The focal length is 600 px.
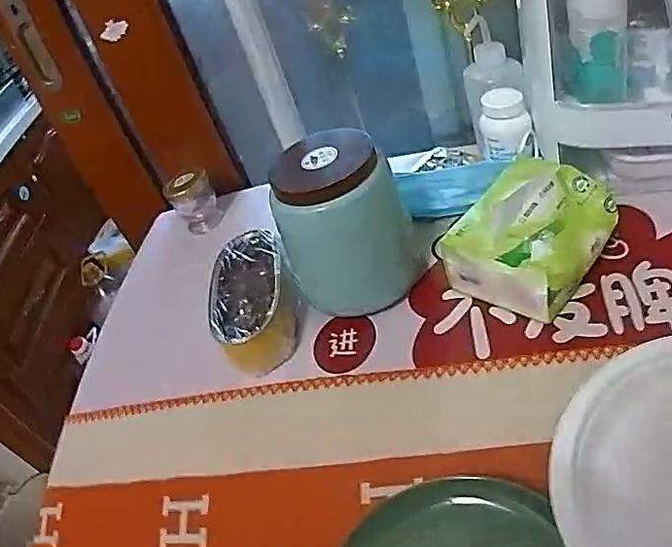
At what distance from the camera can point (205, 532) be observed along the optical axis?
1.392 feet

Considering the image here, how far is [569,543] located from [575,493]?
0.110 feet

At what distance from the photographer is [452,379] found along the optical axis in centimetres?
44.8

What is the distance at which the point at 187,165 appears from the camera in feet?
2.433

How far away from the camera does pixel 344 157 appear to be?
1.516 ft

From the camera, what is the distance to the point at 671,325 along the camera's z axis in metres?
0.418

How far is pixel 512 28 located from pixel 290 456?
1.500 ft

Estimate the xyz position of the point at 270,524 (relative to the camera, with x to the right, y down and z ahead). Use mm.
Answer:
(-53, 179, 411)

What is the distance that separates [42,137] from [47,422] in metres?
0.788

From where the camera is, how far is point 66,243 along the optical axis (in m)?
1.630

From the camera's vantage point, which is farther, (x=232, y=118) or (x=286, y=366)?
(x=232, y=118)

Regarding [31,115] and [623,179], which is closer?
[623,179]

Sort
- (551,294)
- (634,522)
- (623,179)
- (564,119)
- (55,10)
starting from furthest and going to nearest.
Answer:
(55,10), (623,179), (564,119), (551,294), (634,522)

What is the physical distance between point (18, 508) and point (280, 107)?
4.143 ft

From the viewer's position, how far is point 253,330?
19.41 inches

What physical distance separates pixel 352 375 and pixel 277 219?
5.49 inches

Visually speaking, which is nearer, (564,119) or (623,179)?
(564,119)

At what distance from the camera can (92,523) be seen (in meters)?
0.469

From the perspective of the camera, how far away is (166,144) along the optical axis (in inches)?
28.40

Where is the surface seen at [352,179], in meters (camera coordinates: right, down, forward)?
(0.010, -0.070, 0.447)

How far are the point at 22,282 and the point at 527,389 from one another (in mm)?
1400

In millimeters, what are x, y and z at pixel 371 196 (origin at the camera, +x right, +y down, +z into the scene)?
(26, -60, 461)

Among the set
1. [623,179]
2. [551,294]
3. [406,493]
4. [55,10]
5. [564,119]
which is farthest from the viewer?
[55,10]
